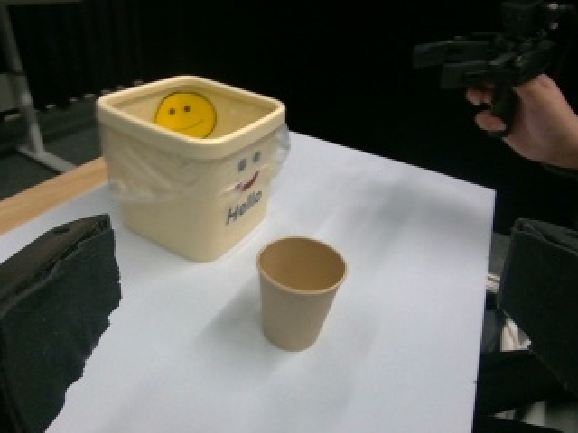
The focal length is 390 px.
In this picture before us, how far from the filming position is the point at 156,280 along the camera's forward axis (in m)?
0.401

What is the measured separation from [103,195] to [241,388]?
0.339 m

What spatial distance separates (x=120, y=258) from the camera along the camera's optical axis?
421mm

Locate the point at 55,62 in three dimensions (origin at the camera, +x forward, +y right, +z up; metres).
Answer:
(2.279, -1.408, 0.929)

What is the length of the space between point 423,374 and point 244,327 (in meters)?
0.163

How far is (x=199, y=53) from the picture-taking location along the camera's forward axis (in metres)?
1.328

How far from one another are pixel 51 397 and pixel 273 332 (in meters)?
0.286

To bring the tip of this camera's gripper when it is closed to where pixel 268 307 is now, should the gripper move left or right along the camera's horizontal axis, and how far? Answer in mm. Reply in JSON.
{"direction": "left", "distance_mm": 22}

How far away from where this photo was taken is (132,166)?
0.391 meters

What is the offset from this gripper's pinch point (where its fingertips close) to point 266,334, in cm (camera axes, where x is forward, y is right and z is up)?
(24.0, -2.5, -9.9)

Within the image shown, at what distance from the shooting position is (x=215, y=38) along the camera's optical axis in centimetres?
125.6

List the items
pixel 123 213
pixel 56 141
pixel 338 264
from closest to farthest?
pixel 338 264 < pixel 123 213 < pixel 56 141

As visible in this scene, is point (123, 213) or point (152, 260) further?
point (123, 213)

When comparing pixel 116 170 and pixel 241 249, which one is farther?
pixel 241 249

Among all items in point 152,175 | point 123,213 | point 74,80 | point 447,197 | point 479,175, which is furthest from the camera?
point 74,80

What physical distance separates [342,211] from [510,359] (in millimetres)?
261

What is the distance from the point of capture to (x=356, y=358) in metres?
0.351

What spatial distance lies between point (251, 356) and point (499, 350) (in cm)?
26.7

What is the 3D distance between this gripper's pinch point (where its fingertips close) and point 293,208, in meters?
0.432

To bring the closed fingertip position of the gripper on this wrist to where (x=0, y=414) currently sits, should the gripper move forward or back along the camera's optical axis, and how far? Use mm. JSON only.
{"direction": "back", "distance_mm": 57}

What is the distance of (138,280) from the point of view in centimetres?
39.8

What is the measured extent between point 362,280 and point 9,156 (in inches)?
81.15

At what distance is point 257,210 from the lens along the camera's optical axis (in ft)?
1.585

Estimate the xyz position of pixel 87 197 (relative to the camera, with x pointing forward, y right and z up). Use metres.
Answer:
(0.512, -0.270, 0.025)

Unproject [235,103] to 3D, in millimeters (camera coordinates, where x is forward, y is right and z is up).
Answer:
(483, -66, 140)

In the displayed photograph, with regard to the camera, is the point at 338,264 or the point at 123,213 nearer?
the point at 338,264

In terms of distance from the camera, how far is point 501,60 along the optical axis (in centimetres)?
41.2
